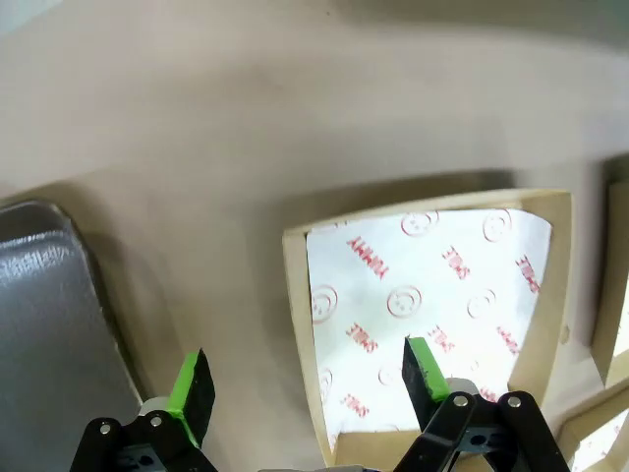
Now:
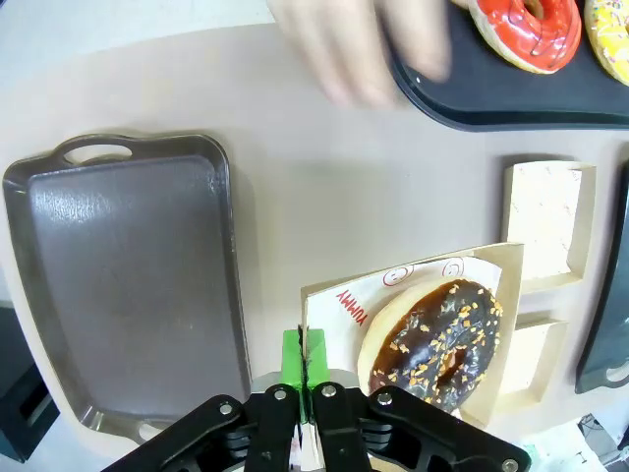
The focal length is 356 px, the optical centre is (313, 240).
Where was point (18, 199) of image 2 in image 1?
out of view
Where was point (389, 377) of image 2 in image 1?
out of view
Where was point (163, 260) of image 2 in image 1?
[62, 394]
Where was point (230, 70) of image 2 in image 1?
[89, 61]
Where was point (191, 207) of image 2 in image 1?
[71, 321]
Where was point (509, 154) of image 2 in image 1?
[614, 157]
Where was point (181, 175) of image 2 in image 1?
[44, 267]
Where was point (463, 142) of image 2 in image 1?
[551, 142]
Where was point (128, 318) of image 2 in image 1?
[52, 455]
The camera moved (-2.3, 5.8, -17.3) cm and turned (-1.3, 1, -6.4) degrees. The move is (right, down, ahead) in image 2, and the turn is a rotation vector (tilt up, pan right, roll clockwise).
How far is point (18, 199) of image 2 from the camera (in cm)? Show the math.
In image 1: out of view, so can't triangulate
Estimated depth ≈ 31.3 cm
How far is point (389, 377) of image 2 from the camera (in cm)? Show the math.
In image 1: out of view, so can't triangulate
Estimated depth ≈ 15.3 cm
